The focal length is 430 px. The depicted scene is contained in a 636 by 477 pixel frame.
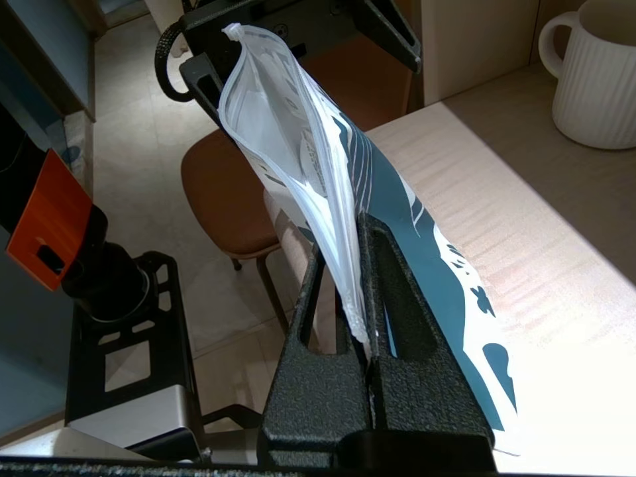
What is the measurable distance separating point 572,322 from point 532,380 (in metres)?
0.052

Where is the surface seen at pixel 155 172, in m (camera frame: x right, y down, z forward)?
(-0.715, -0.291, 1.857)

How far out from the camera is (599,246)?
0.314 metres

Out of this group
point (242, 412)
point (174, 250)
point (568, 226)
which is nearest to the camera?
point (568, 226)

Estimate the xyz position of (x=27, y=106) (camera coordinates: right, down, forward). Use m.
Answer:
(-1.386, -0.628, 1.999)

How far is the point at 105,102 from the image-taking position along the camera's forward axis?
2.406 metres

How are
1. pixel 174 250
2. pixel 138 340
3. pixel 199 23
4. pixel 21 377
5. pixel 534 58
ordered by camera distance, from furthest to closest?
1. pixel 174 250
2. pixel 21 377
3. pixel 138 340
4. pixel 534 58
5. pixel 199 23

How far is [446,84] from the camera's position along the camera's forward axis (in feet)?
1.454

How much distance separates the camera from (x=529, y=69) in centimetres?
45.5

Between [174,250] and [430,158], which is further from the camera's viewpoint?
[174,250]

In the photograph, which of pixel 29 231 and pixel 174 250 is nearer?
pixel 29 231

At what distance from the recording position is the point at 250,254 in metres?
0.790

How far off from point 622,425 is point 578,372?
0.114 ft

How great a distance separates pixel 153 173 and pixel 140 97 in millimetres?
735

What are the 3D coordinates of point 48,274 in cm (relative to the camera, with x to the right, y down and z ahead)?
(-29.8, 4.0, 46.5)

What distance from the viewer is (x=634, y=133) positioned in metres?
0.345

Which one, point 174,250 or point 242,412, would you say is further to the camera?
point 174,250

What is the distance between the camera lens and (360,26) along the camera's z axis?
264 mm

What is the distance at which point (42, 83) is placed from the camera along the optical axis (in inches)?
80.81

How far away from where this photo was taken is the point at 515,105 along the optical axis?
0.426 meters

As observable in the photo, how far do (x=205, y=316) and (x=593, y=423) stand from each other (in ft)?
3.926

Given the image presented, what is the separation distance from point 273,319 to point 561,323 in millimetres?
1021

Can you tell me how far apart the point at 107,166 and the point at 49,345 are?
1134mm
